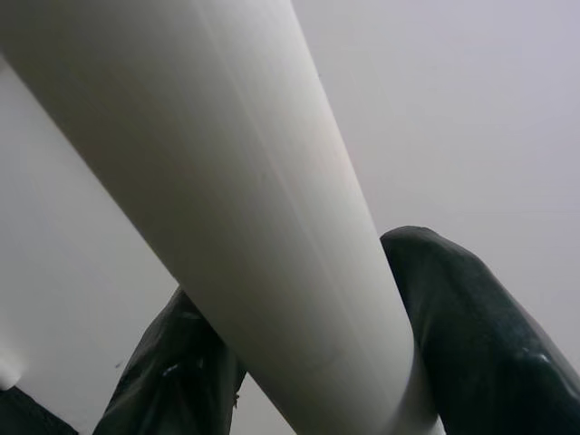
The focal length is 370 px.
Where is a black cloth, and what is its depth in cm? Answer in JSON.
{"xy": [469, 328], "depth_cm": 5.9}
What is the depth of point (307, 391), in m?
0.062
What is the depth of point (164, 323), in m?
0.066
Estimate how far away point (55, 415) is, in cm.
54.9
